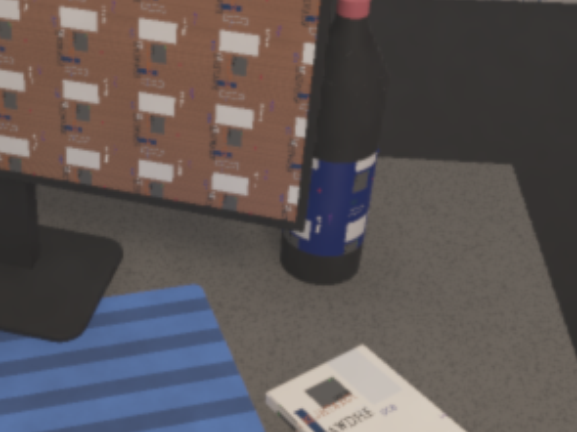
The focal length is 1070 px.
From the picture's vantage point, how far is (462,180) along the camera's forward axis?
1.333 m

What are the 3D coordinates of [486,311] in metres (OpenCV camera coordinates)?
(0.204, 0.100, 1.133)

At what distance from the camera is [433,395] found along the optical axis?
102.4 centimetres

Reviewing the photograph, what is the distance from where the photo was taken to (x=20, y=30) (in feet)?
3.055

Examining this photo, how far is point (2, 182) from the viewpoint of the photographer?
1.045 meters

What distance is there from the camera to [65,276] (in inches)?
43.31

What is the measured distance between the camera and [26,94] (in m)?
0.969

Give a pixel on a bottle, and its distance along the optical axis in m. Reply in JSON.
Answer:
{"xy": [341, 151], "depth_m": 1.045}

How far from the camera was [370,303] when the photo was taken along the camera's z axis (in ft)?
3.694

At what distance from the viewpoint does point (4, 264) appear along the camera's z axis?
1.107 meters

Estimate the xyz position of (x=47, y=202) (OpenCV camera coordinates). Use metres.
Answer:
(-0.280, -0.016, 1.223)
